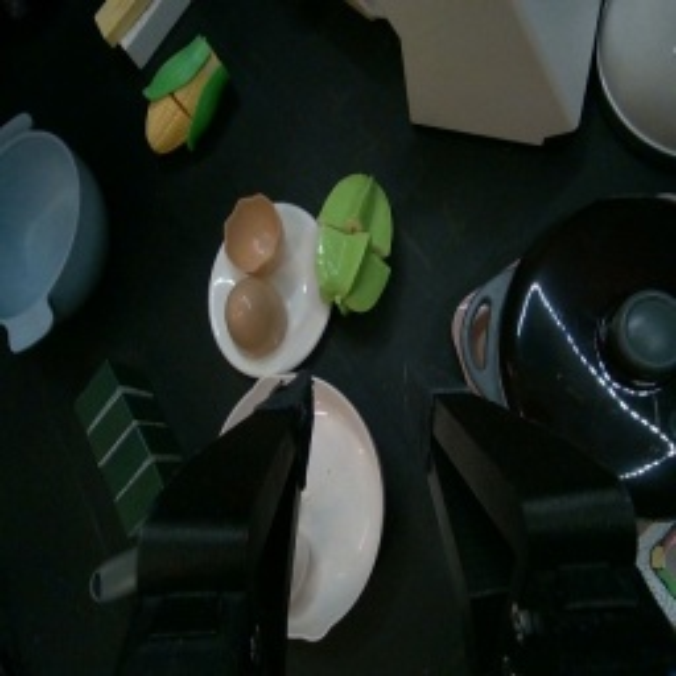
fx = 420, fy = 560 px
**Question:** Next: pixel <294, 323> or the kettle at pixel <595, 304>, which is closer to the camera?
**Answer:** the kettle at pixel <595, 304>

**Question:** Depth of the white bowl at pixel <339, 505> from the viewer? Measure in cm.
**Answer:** 25.3 cm

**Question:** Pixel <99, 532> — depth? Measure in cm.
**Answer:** 30.7 cm

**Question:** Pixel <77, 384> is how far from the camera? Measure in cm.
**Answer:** 33.8 cm

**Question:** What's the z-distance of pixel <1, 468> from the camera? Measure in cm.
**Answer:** 34.2 cm

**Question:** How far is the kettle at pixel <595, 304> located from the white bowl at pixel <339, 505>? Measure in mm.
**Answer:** 160 mm

